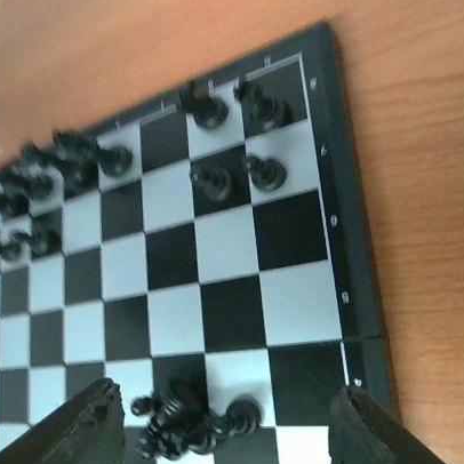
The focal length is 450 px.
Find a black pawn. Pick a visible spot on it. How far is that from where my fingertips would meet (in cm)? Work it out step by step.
Where the fingertips would meet: pixel (231, 400), depth ~ 9.6 cm
Black pawn: pixel (208, 110), depth ~ 21.1 cm
Ahead = object depth - fingertip depth = 21.1 - 9.6 = 11.5 cm
Right of the fingertips ~ -0.9 cm
Down from the fingertips ~ -9.8 cm
Distance = sqrt(ahead**2 + right**2 + down**2) = sqrt(11.5**2 + (-0.9)**2 + (-9.8)**2) = 15.1 cm
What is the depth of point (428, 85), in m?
0.19
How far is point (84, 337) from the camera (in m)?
0.25
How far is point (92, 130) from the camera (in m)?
0.27
